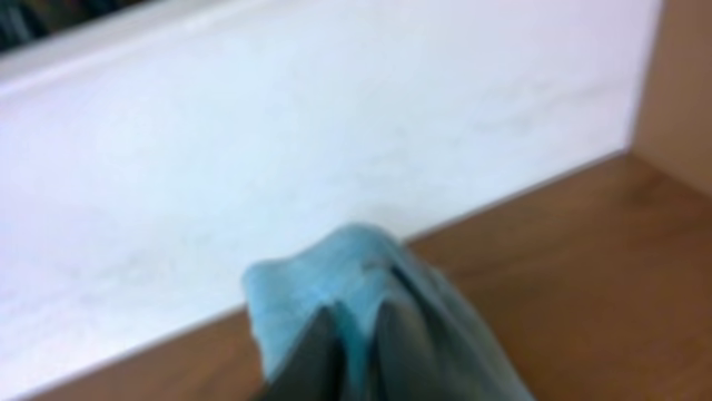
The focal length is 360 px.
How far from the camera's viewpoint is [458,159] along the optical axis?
0.472 metres

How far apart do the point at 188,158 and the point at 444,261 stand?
0.336 metres

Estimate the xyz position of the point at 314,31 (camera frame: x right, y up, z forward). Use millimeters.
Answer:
(-37, 160, 345)

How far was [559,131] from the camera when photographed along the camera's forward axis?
493 millimetres

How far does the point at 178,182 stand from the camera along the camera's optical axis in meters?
0.384

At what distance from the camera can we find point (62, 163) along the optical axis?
1.135 feet

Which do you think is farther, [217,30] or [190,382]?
[190,382]

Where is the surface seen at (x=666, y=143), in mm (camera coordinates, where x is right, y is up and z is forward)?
(423, 75, 482)

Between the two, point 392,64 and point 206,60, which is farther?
point 392,64

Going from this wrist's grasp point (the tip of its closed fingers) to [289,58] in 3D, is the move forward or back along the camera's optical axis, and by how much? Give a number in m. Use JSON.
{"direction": "forward", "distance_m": 0.257}

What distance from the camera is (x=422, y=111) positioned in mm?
420

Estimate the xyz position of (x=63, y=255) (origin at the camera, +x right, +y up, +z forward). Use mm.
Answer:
(-317, -62, 393)

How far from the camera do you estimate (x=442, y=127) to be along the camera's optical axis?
1.440ft

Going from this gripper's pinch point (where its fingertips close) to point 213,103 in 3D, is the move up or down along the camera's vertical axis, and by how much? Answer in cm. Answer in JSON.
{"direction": "up", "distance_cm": 12.9}

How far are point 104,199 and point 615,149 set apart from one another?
0.684 meters

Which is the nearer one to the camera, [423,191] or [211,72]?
[211,72]

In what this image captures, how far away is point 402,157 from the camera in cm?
44.7

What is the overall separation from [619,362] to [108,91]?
0.539 metres

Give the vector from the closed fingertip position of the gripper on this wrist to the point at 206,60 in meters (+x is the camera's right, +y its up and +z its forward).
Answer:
(-0.136, 0.163, 0.240)

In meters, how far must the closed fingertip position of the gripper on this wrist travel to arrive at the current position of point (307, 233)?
0.373

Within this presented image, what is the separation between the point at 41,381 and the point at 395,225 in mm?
521

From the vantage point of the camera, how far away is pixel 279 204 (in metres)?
0.432

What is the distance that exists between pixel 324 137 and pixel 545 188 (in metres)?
0.343

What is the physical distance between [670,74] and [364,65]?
388 millimetres

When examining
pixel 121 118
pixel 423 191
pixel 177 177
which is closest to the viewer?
pixel 121 118

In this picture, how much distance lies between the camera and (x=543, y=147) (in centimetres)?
50.2

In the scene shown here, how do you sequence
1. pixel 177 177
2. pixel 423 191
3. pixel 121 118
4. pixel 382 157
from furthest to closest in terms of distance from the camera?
pixel 423 191
pixel 382 157
pixel 177 177
pixel 121 118
